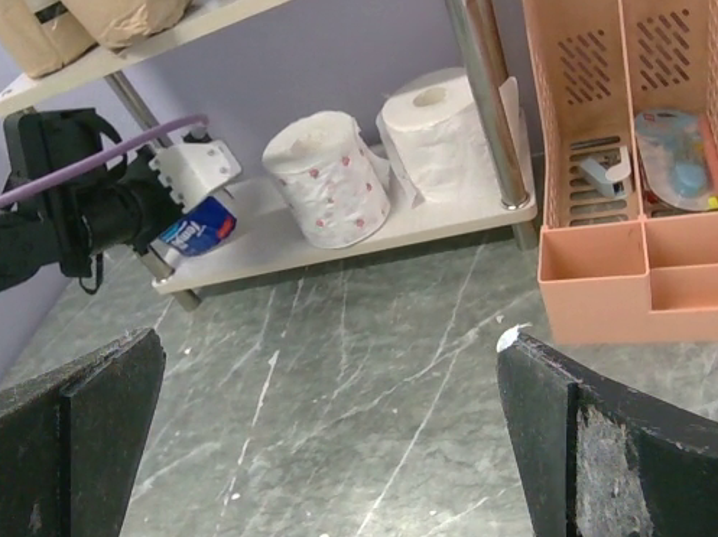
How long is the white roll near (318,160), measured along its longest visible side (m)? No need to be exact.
0.15
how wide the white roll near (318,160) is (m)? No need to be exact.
0.10
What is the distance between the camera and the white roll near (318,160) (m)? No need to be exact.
0.58
